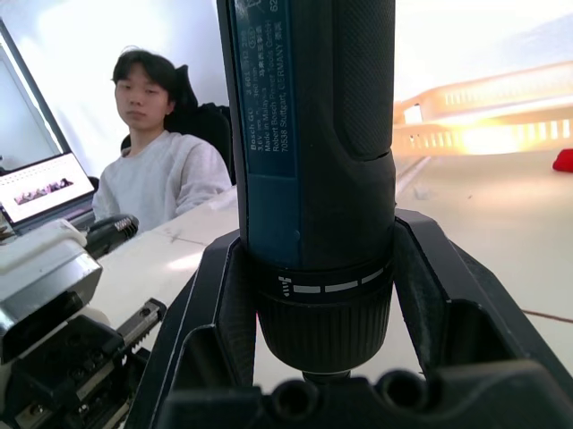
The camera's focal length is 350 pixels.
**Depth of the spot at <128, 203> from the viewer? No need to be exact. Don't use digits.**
one hundred one centimetres

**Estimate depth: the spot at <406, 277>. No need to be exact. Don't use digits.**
eight centimetres

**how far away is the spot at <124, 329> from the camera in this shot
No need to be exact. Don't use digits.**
sixteen centimetres

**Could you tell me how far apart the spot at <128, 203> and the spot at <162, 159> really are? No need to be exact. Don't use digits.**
seventeen centimetres

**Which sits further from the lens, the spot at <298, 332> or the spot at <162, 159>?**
the spot at <162, 159>

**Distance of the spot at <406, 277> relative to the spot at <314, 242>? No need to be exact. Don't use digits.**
two centimetres

